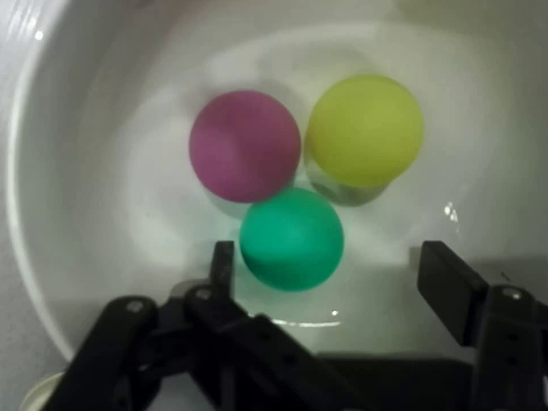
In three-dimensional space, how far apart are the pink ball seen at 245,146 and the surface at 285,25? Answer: 0.049 metres
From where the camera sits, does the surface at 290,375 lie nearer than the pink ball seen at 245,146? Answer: yep
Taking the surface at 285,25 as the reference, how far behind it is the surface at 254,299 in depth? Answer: 0.030 metres
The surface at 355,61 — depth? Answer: 0.161 metres
